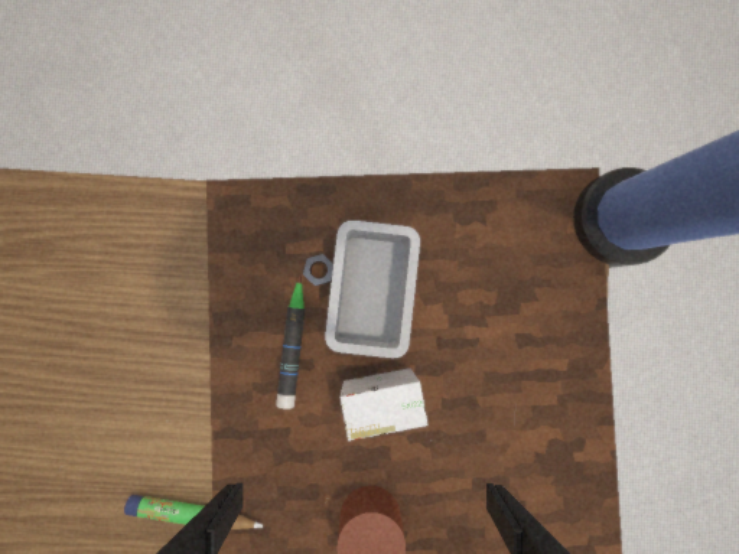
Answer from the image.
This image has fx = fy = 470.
Operator: Depth to the cylinder located at [370, 522], please. Use mm.
Robot: 376
Operator: Depth to the nut located at [309, 270], please. Use mm.
Robot: 426
Operator: Depth to the bin located at [373, 289], please. Use mm.
Robot: 437
Operator: Depth to the box located at [383, 404], please. Use mm.
Robot: 363
Operator: Depth to the marker located at [292, 349], please. Use mm.
Robot: 420
Operator: Depth to the point at [55, 84], please. Use mm.
Robot: 1370
